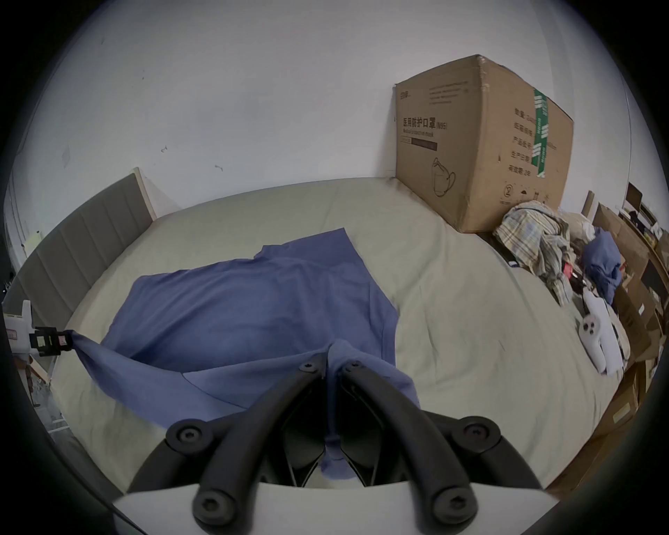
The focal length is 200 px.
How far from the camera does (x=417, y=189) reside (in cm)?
71.9

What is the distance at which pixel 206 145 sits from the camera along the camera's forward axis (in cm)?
75.9

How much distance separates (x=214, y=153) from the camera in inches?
31.26

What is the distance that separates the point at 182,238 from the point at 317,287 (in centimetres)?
59.8

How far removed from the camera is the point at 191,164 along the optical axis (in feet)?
2.633

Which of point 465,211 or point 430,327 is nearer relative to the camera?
point 430,327

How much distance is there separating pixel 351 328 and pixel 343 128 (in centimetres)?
91.6

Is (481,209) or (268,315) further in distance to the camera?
(481,209)

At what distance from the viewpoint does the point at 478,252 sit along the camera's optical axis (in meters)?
0.405

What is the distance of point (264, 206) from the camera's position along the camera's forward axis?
28.06 inches

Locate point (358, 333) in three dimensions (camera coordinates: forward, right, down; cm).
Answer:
(27.3, 3.4, 9.4)

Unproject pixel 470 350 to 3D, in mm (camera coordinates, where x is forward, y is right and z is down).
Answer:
(231, 201, 121)

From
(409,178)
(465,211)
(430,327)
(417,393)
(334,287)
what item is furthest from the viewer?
(409,178)

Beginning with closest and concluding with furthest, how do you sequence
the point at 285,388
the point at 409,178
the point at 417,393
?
the point at 285,388 → the point at 417,393 → the point at 409,178

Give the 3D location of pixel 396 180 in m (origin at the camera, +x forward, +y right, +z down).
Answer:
(0.875, 0.300, -0.425)

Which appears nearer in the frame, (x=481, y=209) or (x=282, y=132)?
(x=481, y=209)

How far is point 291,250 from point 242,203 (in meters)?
0.529

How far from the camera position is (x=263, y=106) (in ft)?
2.258

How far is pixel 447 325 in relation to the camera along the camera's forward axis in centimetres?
27.0

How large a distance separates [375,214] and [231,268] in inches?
16.62

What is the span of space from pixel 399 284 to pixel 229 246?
1.452 feet

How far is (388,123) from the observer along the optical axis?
779mm

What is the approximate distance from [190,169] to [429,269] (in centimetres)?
121.4
